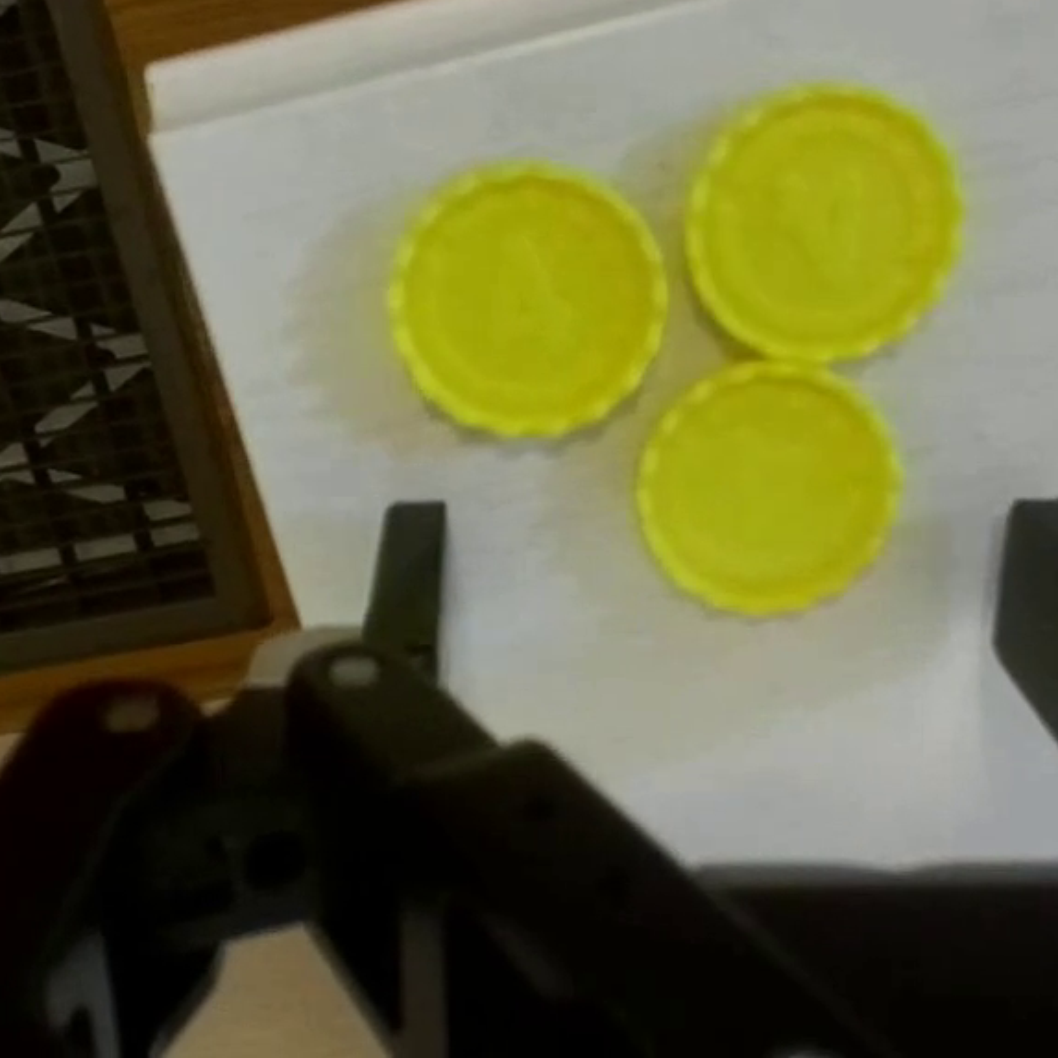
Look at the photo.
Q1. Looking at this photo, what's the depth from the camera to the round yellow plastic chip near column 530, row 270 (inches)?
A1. Depth: 6.1in.

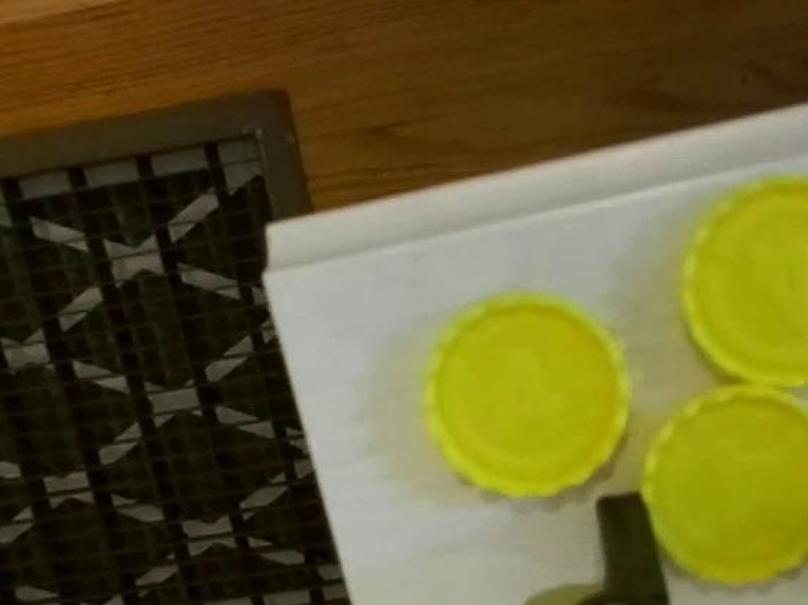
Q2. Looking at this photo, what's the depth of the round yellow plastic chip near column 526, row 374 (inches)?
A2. Depth: 6.5in.

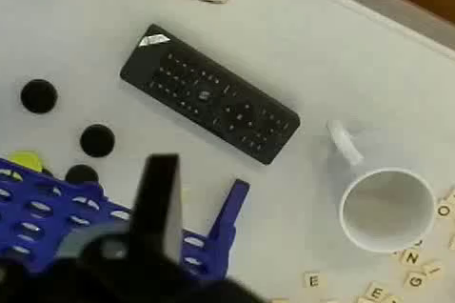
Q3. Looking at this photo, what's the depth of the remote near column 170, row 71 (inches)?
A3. Depth: 24.1in.

